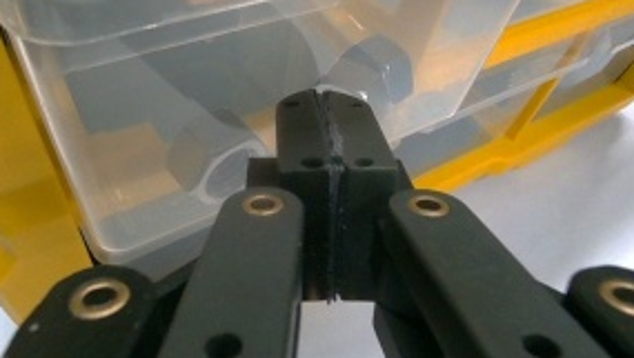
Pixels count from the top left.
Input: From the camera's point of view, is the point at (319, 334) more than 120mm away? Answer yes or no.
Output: Yes
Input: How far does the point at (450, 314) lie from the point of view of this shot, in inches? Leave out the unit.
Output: 2.5
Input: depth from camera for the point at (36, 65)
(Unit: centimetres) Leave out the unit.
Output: 8.4
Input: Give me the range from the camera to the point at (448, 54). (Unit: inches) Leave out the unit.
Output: 6.4
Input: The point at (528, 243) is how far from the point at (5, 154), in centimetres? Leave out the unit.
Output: 26.8
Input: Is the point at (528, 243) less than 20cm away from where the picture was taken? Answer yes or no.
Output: No
